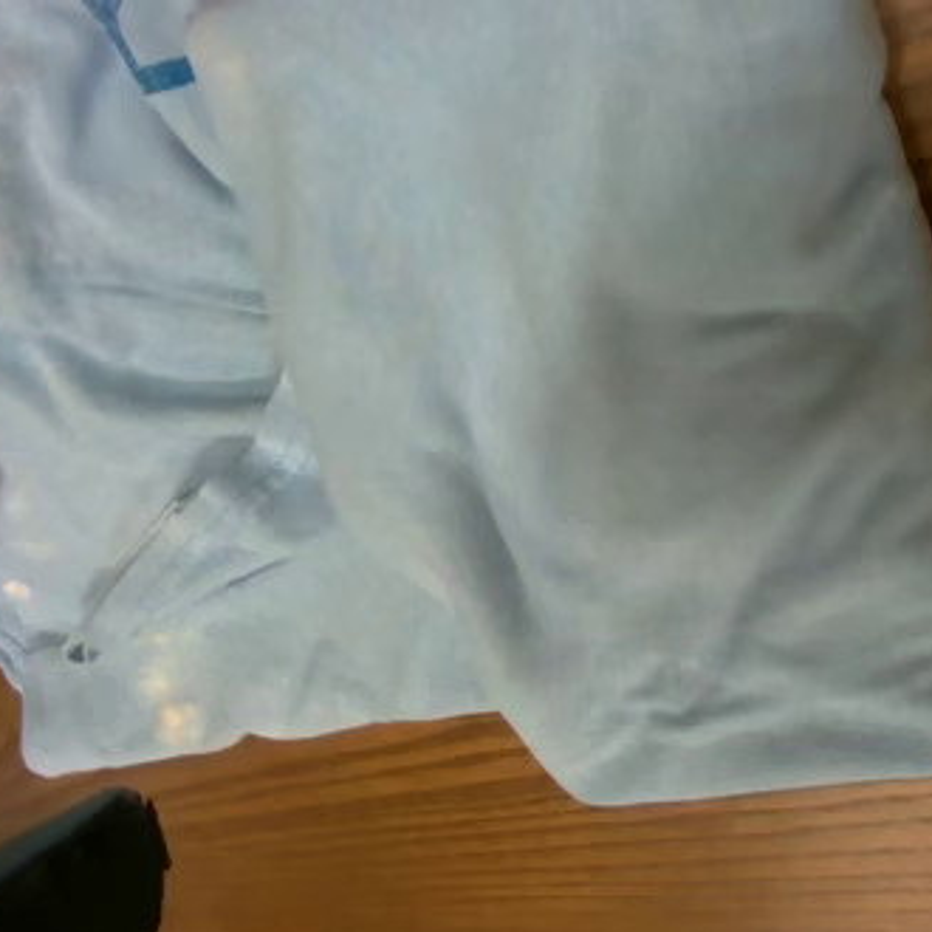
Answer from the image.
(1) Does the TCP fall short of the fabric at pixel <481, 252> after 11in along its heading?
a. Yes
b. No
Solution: b.
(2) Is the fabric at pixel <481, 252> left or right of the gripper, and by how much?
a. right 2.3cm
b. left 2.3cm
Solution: b.
